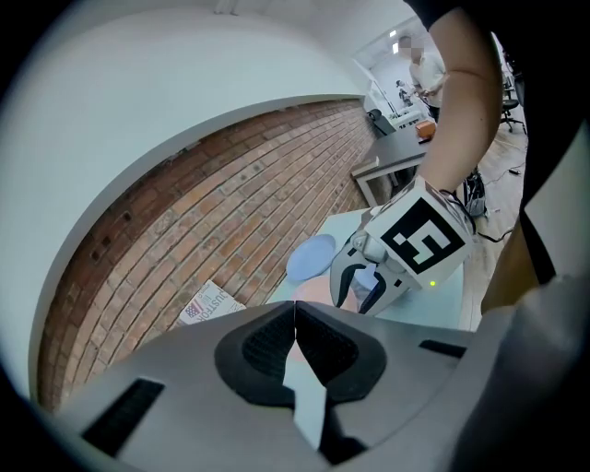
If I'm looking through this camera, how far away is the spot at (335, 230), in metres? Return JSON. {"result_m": 0.699}
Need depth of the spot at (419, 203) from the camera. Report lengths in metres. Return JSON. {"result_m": 0.081}
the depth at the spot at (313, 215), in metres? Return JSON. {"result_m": 0.818}
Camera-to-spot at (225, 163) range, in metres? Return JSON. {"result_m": 0.544}
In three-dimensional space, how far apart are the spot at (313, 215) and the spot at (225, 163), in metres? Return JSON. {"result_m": 0.543}
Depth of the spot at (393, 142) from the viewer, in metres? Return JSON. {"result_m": 1.126}
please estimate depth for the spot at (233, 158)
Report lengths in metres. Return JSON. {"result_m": 0.566}
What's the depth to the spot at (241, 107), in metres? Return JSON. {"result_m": 0.451}
